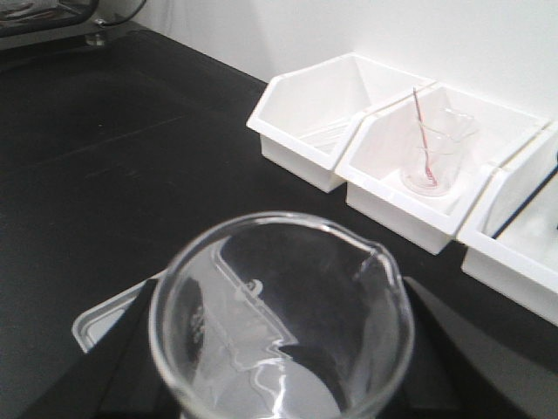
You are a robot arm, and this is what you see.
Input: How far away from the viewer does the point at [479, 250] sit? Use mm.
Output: 429 millimeters.
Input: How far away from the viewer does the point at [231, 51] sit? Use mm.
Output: 926 millimeters.
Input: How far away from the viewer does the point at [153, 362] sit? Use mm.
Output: 83 millimeters.
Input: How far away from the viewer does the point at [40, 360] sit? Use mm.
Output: 362 millimeters.
